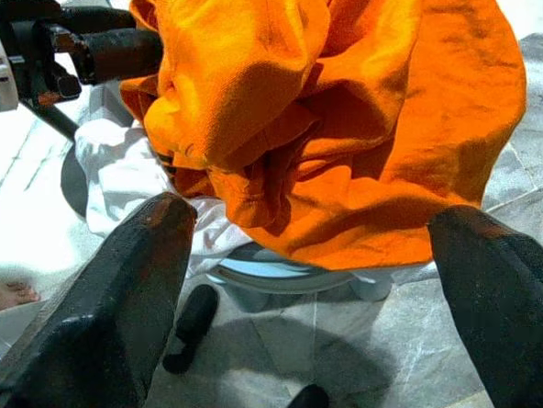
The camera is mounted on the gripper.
In the actual world, the spot at pixel 115,110 is how far from the spot at pixel 8,31, in cm? Just the number.
13.2
Judging by depth only, is the spot at pixel 404,375 nearer to the viewer than the spot at pixel 468,192? Answer yes or no.
No
Depth order question: does the spot at pixel 115,110 come after the spot at pixel 8,31 going away from the camera? Answer yes or no.
Yes
Can you estimate how far the spot at pixel 495,132 is from the spot at pixel 468,192, in cm? Just the number.
4.1
Please tell me the depth of the spot at pixel 495,132 as seen from the camera. (Unit: cm) Just the number.
22.4
